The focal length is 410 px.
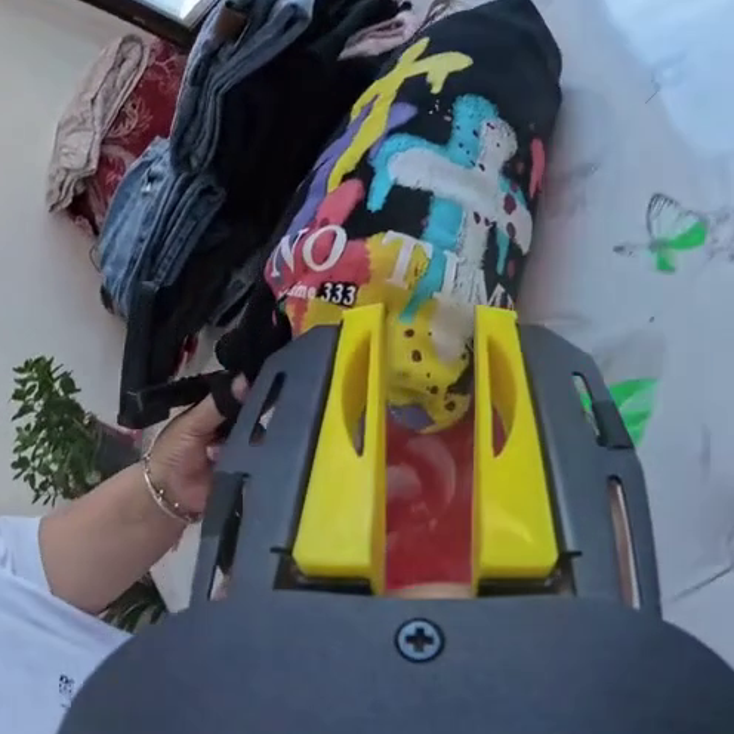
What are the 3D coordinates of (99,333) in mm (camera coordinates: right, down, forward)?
(-1092, -109, 1503)

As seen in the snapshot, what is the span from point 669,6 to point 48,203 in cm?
198.9

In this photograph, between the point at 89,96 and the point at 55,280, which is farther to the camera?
the point at 55,280

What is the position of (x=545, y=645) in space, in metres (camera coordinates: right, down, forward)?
(0.022, 0.037, 0.045)

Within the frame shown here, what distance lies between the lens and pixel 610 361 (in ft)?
0.655

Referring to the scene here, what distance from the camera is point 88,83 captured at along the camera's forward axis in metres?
1.070

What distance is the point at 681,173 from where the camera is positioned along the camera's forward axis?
178mm

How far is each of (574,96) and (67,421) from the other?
134.9 centimetres

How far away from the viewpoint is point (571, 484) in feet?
0.225

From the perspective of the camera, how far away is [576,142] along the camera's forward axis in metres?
0.247

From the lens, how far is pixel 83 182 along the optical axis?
1199 millimetres

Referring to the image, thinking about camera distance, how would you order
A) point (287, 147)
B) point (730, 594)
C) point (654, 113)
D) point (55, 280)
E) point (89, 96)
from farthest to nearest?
point (55, 280)
point (89, 96)
point (287, 147)
point (654, 113)
point (730, 594)

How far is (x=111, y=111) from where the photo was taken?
1.100 meters

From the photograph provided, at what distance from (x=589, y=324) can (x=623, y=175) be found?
0.103 m

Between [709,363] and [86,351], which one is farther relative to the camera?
[86,351]

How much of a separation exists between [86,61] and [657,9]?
2.244 m

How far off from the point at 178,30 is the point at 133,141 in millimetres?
488

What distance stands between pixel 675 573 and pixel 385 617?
17.4cm

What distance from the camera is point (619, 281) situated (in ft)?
0.670

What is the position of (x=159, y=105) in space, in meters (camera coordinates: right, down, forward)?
(-0.765, -0.894, 1.188)

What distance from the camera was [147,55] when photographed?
3.725 ft

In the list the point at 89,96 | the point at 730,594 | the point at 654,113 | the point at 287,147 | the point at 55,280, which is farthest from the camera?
the point at 55,280
